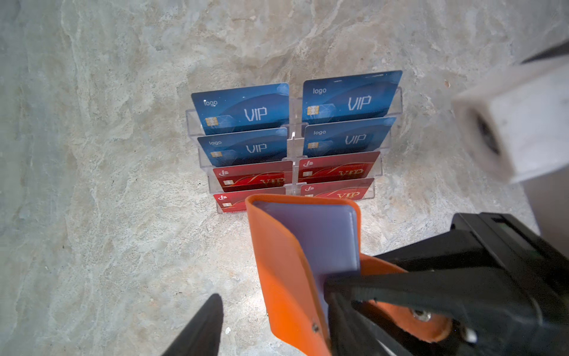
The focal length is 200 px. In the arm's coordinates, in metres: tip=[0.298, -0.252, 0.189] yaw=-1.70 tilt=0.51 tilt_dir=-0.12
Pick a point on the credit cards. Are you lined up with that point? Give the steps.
Credit cards: at (351, 98)
Spot straight below the gripper: (273, 234)
Error right in the image: about 0.072 m
Error up in the image: about 0.133 m
Image right, in the arm's axes = (cos(yaw), sin(yaw)) = (cos(-1.70), sin(-1.70)) = (-0.129, -0.992)
Image up, in the arm's axes = (-sin(yaw), cos(yaw)) = (0.992, -0.129)
Move = error right * image right + error up * image up = 0.072 * (-0.129, -0.992) + 0.133 * (0.992, -0.129) = (0.123, -0.089) m
Target = tip + move = (0.298, -0.252) + (0.123, -0.089) = (0.421, -0.341) m
Length of the move = sqrt(0.123^2 + (-0.089)^2) = 0.152 m
Lined up (within 0.02 m)? 0.152 >= 0.02, so no
